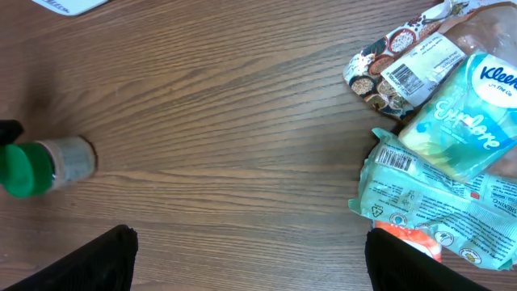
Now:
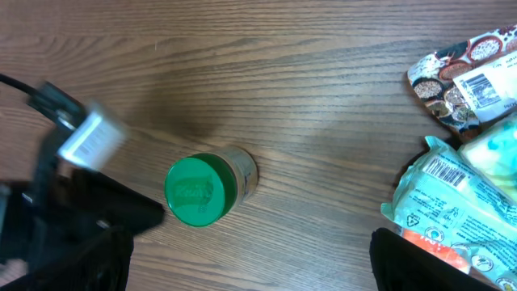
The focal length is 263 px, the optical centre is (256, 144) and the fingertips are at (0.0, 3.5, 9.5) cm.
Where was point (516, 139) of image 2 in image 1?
[437, 119]
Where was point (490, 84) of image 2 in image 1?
[412, 72]
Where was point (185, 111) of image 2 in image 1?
[155, 148]
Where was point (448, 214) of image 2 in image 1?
[406, 198]
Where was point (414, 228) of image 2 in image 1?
[379, 217]
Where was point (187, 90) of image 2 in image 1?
[152, 128]
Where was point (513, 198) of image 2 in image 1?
[448, 173]
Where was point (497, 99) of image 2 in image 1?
[421, 84]
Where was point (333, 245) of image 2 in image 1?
[317, 248]
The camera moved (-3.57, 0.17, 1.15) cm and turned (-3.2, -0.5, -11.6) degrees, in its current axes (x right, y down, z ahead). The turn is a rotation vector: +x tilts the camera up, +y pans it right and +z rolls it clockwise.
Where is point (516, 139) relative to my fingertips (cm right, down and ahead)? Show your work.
Match in image 1: (437, 119)
Lens distortion: small
Without the rotation = (437, 119) rotated by (3.2, 0.5, 11.6) degrees = (444, 142)
Parallax in x = 444 - 516 = -72 px
Pixels from centre = 444 - 256 = 188 px
Depth = (focal length · move right - pixels from centre · move ahead) / parallax = (263 · (-3.57) - 188 · 1.15) / (-72) = (-938.91 - 216.2) / (-72) = -1155.11 / (-72) = 16.0 cm
Right of the camera ≈ 16.0 cm
Down from the camera ≈ -0.3 cm
From the fingertips = (right, down, depth) - fingertips = (16.0, -0.3, 16.0) - (0.0, 3.5, 9.5) = (16.0, -3.8, 6.5) cm
Would the fingertips close on that exact spot? no
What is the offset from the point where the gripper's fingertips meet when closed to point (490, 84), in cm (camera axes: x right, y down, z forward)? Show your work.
Match in image 1: (412, 72)
Lens distortion: small
Without the rotation = (412, 72) rotated by (3.2, 0.5, 11.6) degrees = (430, 90)
Parallax in x = 430 - 490 = -60 px
Pixels from centre = 430 - 256 = 174 px
Depth = (focal length · move right - pixels from centre · move ahead) / parallax = (263 · (-3.57) - 174 · 1.15) / (-60) = (-938.91 - 200.1) / (-60) = -1139.01 / (-60) = 19.0 cm
Right of the camera ≈ 17.2 cm
Down from the camera ≈ -4.4 cm
From the fingertips = (right, down, depth) - fingertips = (17.2, -4.4, 19.0) - (0.0, 3.5, 9.5) = (17.2, -7.9, 9.5) cm
Would the fingertips close on that exact spot? no
